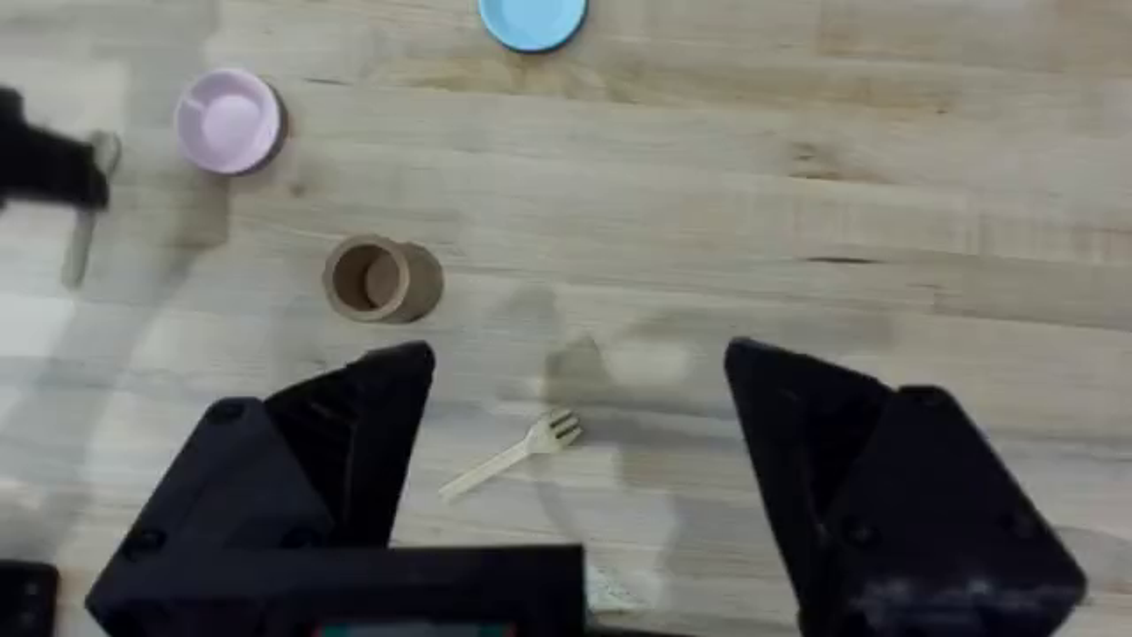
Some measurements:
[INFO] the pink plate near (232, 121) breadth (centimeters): 8.4
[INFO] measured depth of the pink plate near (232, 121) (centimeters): 48.5
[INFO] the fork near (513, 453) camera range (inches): 18.4
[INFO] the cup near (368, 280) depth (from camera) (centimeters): 46.0
